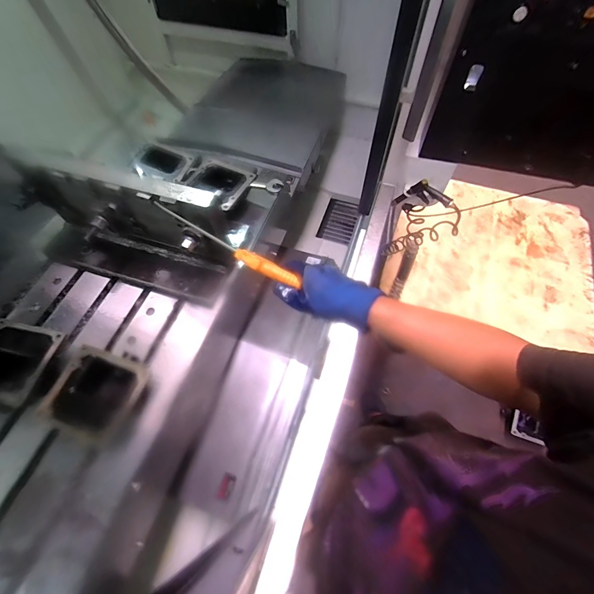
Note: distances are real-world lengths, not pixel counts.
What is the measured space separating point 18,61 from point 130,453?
1.863 m

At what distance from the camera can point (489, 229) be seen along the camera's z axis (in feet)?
7.104

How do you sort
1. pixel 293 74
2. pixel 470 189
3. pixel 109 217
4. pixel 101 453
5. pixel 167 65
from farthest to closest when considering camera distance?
pixel 470 189 → pixel 167 65 → pixel 293 74 → pixel 109 217 → pixel 101 453

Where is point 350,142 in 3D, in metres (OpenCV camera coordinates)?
(0.319, -0.921, 1.882)

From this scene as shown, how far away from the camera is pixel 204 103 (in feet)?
5.176

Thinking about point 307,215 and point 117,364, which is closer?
point 117,364

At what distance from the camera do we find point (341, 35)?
151.9 cm

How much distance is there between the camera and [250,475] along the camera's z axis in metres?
0.934

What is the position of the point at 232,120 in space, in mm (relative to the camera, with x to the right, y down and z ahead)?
(-335, -917, 1647)

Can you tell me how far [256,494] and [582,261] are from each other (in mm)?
2434

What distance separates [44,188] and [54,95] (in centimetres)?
138.1

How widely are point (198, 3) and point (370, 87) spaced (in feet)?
3.232

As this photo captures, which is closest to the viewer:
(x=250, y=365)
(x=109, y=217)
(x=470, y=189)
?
(x=109, y=217)

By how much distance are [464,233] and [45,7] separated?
100.02 inches

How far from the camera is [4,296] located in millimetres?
1027

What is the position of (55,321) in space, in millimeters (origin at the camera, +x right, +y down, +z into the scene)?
(-586, 60, 766)

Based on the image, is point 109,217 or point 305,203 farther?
point 305,203

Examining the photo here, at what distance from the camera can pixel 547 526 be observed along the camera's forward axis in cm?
18.3

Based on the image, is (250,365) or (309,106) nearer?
(250,365)

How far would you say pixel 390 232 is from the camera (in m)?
2.149

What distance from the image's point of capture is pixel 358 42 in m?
1.486

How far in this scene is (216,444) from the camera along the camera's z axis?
90.0 centimetres

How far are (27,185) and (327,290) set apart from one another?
791mm
